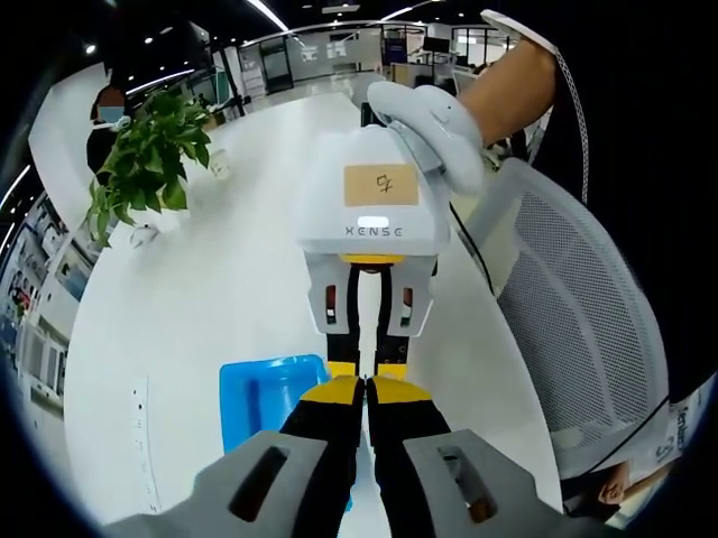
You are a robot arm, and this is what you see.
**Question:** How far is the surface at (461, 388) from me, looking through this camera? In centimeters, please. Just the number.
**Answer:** 23.1

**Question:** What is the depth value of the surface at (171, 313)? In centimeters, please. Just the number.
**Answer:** 31.9

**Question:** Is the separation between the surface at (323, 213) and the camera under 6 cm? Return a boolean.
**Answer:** False

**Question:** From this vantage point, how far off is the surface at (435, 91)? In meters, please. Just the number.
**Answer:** 0.068

